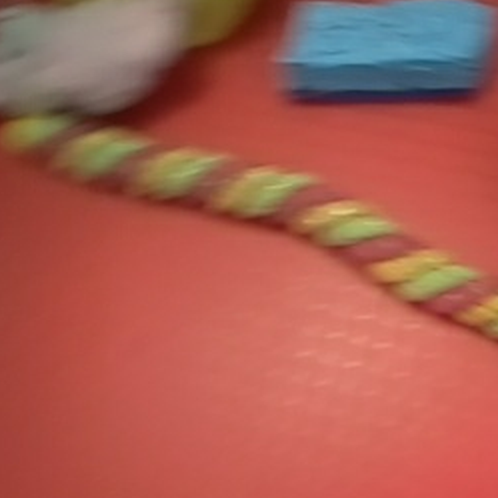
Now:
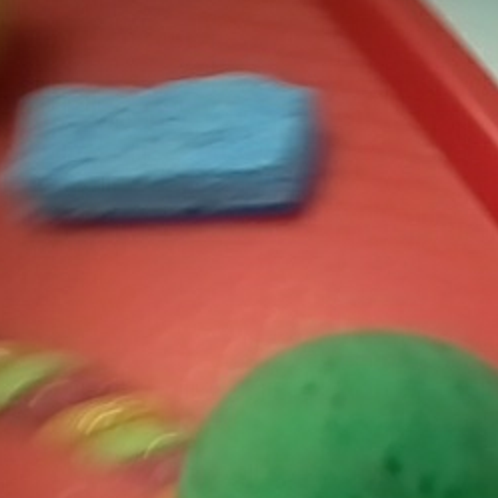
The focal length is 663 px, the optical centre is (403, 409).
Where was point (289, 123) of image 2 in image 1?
[477, 28]
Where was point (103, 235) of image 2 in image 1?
[337, 108]
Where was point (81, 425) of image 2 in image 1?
[328, 224]
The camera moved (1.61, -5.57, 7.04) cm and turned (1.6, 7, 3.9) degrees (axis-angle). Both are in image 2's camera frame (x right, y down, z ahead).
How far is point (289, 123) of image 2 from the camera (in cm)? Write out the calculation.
Same point in image 1: (477, 28)
Lens distortion: too large to triangulate
Depth by eye ≈ 15.0 cm
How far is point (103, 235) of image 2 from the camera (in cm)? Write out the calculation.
Same point in image 1: (337, 108)
Lens distortion: too large to triangulate
Depth by eye ≈ 16.4 cm
